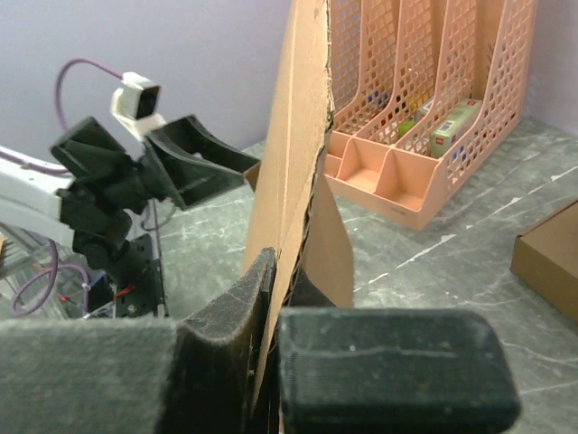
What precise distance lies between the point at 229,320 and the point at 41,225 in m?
0.534

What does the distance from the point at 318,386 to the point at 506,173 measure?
630 millimetres

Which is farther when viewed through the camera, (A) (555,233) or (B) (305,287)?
(A) (555,233)

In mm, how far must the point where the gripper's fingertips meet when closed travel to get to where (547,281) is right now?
373

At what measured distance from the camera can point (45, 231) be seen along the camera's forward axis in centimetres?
49.6

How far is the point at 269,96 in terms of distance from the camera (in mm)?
847

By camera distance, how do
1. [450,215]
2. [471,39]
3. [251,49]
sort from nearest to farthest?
[450,215], [471,39], [251,49]

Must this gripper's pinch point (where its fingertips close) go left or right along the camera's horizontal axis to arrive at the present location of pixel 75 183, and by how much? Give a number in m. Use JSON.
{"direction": "left", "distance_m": 0.286}

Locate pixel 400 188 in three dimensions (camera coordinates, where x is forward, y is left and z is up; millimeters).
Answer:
(582, -172, 43)

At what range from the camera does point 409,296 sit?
457 mm

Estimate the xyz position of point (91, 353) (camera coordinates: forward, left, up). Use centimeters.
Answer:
(3.1, 1.8, -1.2)

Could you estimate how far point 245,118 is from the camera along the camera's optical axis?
0.854 m

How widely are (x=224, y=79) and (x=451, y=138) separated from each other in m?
0.497

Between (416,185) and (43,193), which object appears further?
(416,185)

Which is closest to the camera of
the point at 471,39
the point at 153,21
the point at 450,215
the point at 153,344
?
the point at 153,344

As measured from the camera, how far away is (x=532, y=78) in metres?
0.616

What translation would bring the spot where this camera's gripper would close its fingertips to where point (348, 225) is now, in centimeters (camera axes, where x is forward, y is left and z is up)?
(42.8, -8.8, -0.1)

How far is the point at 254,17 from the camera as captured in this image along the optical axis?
743 millimetres

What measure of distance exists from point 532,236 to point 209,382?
0.449m

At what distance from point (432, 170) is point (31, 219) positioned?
566 mm

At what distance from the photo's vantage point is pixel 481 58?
0.604 m

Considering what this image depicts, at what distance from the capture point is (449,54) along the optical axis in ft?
1.836

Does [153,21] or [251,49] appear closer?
[153,21]

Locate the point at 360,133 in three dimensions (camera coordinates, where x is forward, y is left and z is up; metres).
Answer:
(0.606, -0.111, 0.139)

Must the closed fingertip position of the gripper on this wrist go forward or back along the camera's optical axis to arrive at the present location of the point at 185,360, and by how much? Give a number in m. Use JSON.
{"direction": "back", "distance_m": 0.114}

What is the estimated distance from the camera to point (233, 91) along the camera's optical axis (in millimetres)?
810

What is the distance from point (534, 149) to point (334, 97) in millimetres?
386
